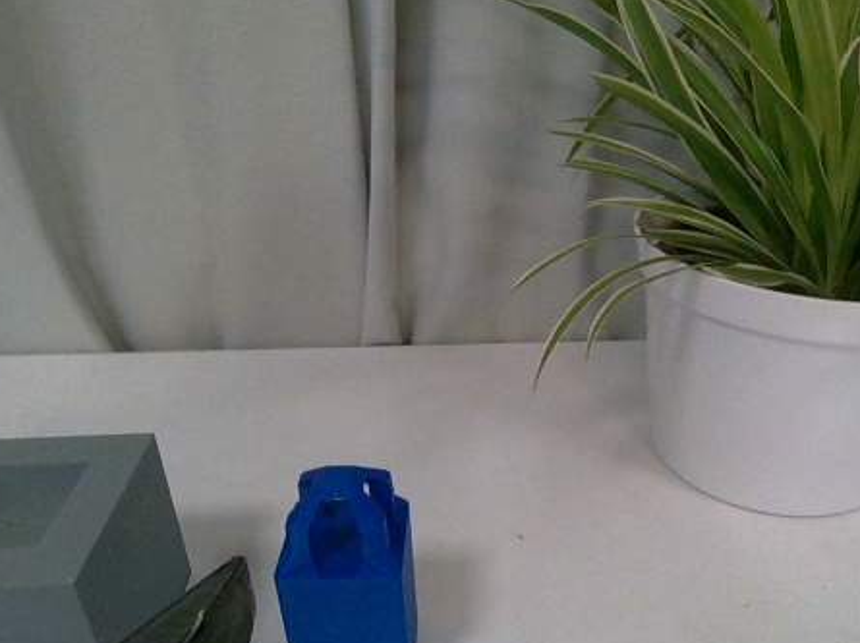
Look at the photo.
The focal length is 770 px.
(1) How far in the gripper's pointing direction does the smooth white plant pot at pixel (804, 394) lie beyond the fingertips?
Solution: approx. 24.1 centimeters
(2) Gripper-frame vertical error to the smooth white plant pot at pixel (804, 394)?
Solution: 10.9 centimeters down
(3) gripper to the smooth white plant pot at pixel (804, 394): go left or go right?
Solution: right
